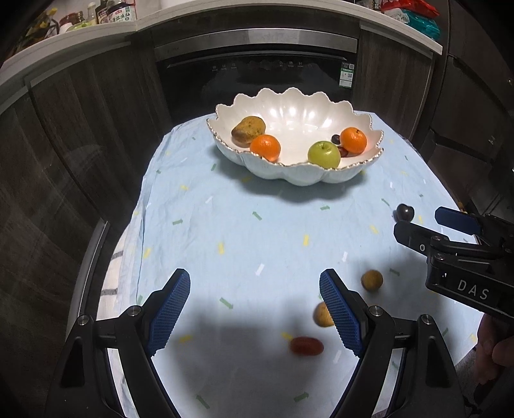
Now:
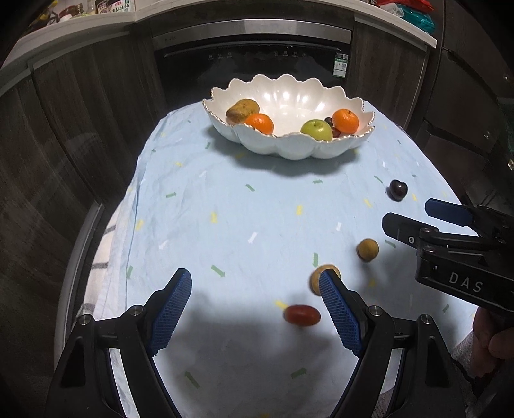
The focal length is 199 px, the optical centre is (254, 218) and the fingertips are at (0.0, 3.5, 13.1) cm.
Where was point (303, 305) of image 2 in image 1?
[308, 337]
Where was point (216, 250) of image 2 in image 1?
[224, 283]
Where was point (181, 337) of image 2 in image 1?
[192, 364]
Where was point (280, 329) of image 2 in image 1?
[285, 357]
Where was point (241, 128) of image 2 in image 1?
[247, 155]
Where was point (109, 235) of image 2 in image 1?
[117, 260]
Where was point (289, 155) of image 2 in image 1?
[296, 182]
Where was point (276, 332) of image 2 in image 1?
[280, 359]
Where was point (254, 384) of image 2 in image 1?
[259, 406]
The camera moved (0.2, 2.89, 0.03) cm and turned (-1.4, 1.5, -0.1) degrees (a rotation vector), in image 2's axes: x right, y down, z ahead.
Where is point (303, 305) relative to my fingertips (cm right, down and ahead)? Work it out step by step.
Match in image 1: (308, 337)
Lens distortion: too large to triangulate
Depth by eye: about 14.9 cm
Right of the camera: about 4.1 cm
Down from the camera: about 7.2 cm
From the fingertips = (right, down, depth) - fingertips = (4.1, 7.2, 14.9) - (0.0, 3.5, 13.1) = (4.1, 3.7, 1.8) cm
Between the fingers? no
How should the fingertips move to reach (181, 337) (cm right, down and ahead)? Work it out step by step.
Match in image 1: (192, 364)
Lens distortion: too large to triangulate
Depth by eye: about 14.2 cm
Right of the camera: about -6.3 cm
Down from the camera: about 10.4 cm
From the fingertips = (right, down, depth) - fingertips = (-6.3, 10.4, 14.2) - (0.0, 3.5, 13.1) = (-6.3, 6.9, 1.1) cm
Between the fingers? no
